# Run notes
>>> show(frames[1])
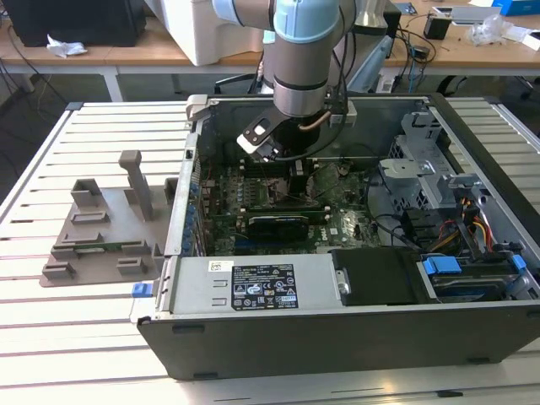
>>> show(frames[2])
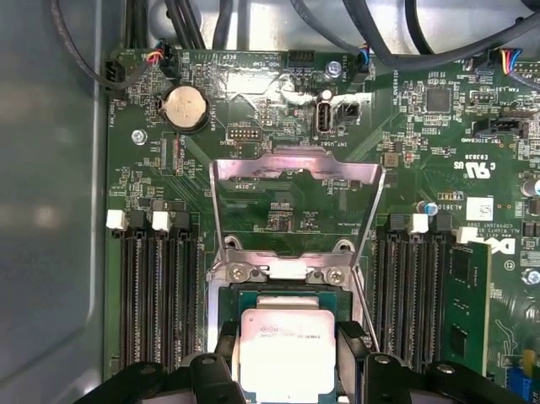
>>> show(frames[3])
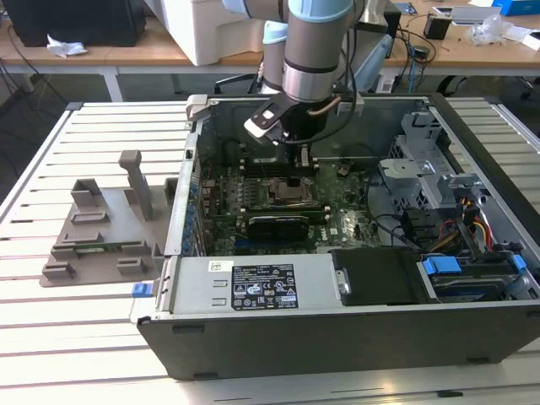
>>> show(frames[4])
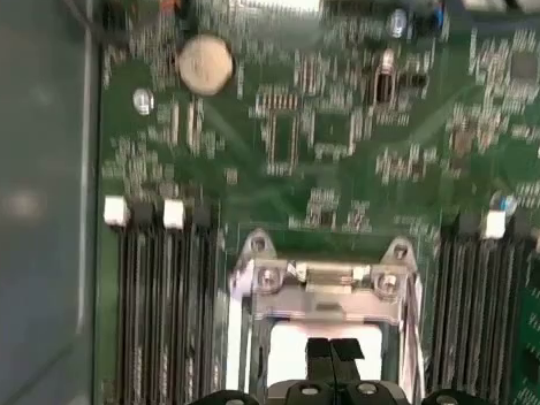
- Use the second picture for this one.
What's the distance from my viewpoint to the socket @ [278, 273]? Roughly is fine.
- 16 cm.
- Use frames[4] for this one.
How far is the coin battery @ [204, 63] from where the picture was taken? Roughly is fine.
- 17 cm.
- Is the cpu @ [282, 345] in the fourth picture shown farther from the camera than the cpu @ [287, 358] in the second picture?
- Yes.
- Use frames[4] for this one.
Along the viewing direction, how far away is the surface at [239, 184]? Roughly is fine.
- 18 cm.
